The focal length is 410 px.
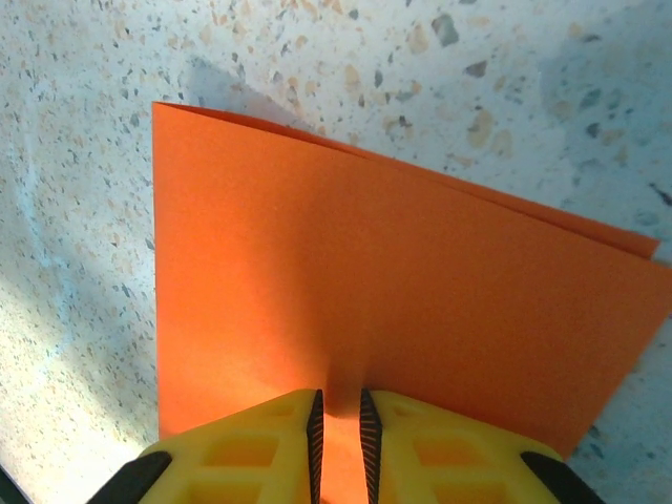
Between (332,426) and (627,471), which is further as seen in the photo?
(332,426)

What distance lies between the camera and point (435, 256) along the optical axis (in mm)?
70

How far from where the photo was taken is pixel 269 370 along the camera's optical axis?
0.102 m

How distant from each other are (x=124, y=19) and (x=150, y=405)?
12.7cm

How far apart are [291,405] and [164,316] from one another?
0.058 m

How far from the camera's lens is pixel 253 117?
8.6 centimetres

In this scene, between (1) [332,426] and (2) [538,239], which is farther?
(1) [332,426]

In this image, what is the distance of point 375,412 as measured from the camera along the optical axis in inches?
2.99

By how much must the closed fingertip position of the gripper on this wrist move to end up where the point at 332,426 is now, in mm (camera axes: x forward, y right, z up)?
(5, -3, -6)

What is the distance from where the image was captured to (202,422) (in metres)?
0.127

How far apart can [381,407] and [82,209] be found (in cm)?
12.0

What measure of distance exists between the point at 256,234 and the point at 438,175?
0.041m

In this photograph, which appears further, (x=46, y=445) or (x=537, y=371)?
(x=46, y=445)

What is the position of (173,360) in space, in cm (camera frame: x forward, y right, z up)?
(12.4, -5.0, -3.2)

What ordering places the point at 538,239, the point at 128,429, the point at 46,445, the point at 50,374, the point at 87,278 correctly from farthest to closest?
the point at 46,445, the point at 50,374, the point at 128,429, the point at 87,278, the point at 538,239

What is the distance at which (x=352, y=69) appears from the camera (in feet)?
0.234

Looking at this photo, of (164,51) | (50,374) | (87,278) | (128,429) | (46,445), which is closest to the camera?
(164,51)

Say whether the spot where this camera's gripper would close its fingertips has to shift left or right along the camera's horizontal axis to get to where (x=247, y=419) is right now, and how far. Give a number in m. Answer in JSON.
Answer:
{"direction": "left", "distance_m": 0.018}

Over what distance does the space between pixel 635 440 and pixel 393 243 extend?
5.0cm

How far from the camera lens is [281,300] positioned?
3.60 inches

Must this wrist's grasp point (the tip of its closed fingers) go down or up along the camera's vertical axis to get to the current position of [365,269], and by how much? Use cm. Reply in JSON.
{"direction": "up", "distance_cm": 3.2}

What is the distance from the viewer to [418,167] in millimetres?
70

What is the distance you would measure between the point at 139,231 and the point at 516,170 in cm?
10.5

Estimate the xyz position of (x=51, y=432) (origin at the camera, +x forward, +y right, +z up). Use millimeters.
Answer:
(232, -163, -101)

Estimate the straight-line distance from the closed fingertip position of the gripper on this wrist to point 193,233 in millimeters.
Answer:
55

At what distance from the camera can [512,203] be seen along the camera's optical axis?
63mm

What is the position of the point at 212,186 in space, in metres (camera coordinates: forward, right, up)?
(0.091, -0.028, 0.016)
